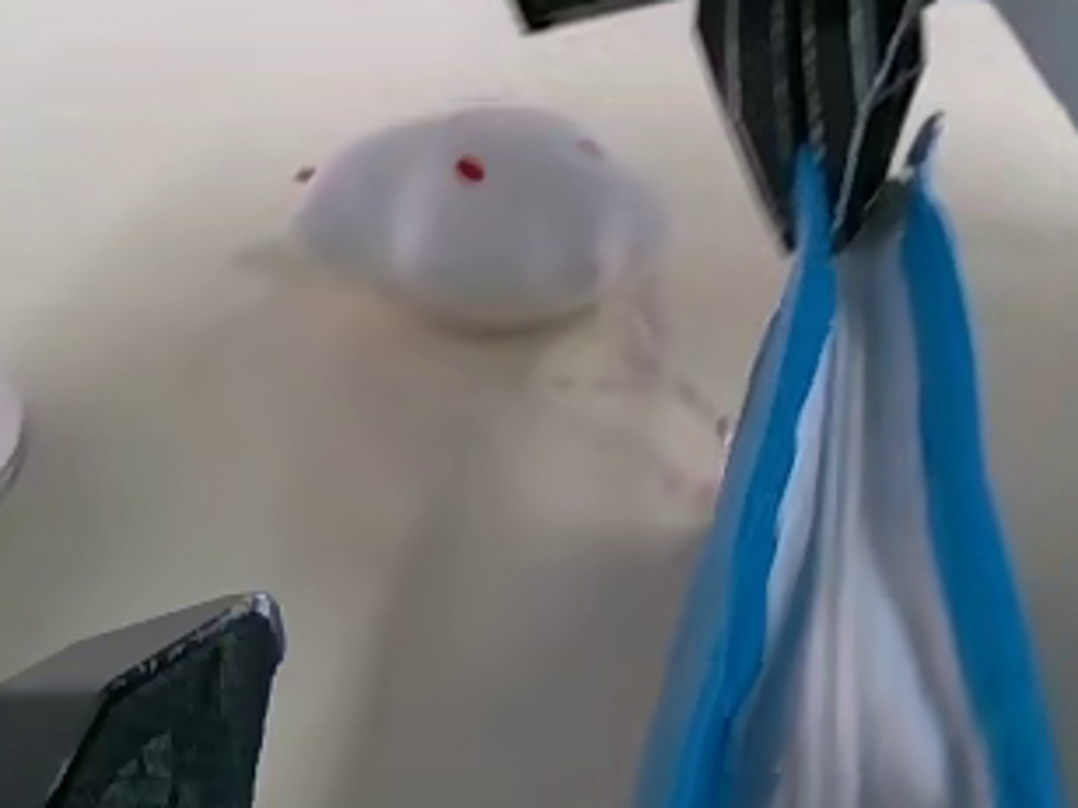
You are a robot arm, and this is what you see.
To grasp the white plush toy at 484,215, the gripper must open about 7 centimeters.
